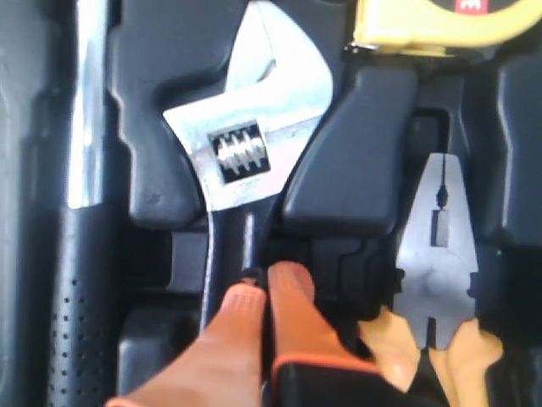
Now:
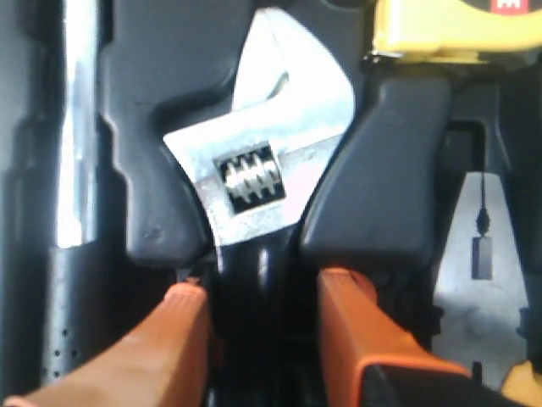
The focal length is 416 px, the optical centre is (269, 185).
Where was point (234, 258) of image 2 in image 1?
[223, 222]
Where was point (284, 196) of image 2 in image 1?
[268, 169]
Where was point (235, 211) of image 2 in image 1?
[226, 181]
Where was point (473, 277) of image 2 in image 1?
[432, 244]
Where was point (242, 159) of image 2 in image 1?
[233, 135]
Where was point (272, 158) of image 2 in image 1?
[259, 135]
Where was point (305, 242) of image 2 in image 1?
[286, 210]
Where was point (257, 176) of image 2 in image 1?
[246, 151]
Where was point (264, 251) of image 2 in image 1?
[250, 217]
